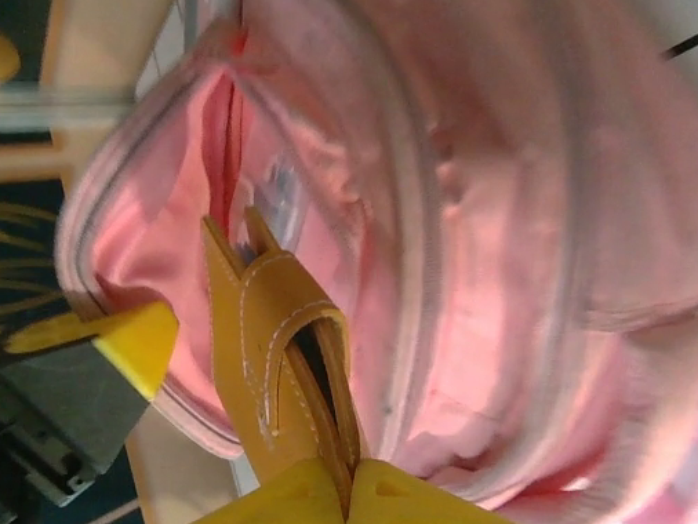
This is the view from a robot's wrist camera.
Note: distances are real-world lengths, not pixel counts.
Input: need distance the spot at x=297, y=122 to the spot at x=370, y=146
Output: approx. 2.8 centimetres
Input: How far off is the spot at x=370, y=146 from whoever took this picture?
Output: approx. 20.3 centimetres
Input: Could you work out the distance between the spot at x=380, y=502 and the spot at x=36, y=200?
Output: approx. 77.4 centimetres
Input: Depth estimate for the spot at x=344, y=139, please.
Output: approx. 20.8 centimetres
